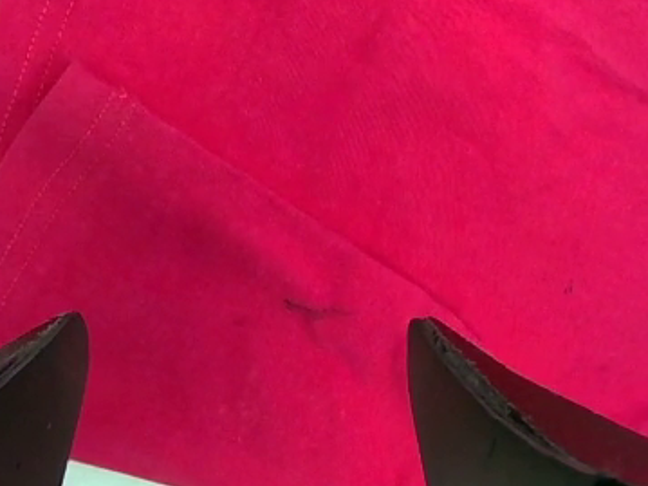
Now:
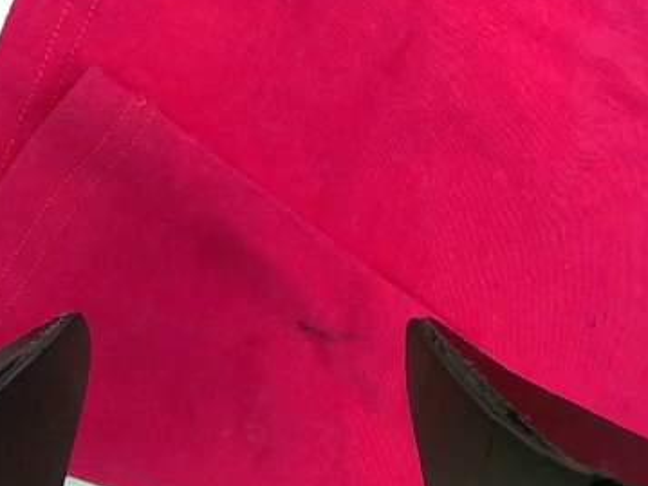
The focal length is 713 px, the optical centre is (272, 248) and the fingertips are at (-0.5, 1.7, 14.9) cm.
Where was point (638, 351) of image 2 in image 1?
[613, 313]
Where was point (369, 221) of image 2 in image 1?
[348, 200]
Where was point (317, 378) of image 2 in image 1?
[305, 354]
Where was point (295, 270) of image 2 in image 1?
[280, 250]
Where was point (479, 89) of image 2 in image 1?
[449, 67]
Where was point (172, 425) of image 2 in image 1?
[165, 406]
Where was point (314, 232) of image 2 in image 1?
[297, 213]
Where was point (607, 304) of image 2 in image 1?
[581, 270]
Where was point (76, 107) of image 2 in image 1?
[60, 103]
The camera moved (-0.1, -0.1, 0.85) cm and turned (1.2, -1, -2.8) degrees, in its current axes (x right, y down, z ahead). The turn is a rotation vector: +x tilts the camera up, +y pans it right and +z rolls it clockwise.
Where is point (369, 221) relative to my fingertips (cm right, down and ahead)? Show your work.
Match in image 1: (348, 200)
Lens distortion: small
Without the rotation = (348, 200) rotated by (-1.2, 1, 2.8) degrees = (362, 219)
Parallax in x = 362 - 369 = -7 px, too small to triangulate
Depth ≈ 24.5 cm
Right of the camera = (x - centre x) × depth / focal length = (369 - 272) × 24.5 / 713 = 3.3 cm
Down from the camera = (y - centre y) × depth / focal length = (221 - 248) × 24.5 / 713 = -0.9 cm
From the fingertips = (right, down, depth) - fingertips = (3.3, -0.9, 24.5) - (-0.5, 1.7, 14.9) = (3.8, -2.6, 9.6) cm
Would closing now pinch that exact spot? no
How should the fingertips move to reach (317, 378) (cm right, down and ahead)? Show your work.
Match in image 1: (305, 354)
Lens distortion: small
Without the rotation = (305, 354) rotated by (-1.2, 1, 2.8) degrees = (312, 371)
Parallax in y = 371 - 378 = -7 px, too small to triangulate
Depth ≈ 24.9 cm
Right of the camera = (x - centre x) × depth / focal length = (317 - 272) × 24.9 / 713 = 1.6 cm
Down from the camera = (y - centre y) × depth / focal length = (378 - 248) × 24.9 / 713 = 4.5 cm
From the fingertips = (right, down, depth) - fingertips = (1.6, 4.5, 24.9) - (-0.5, 1.7, 14.9) = (2.1, 2.8, 10.0) cm
Would closing now pinch that exact spot? no
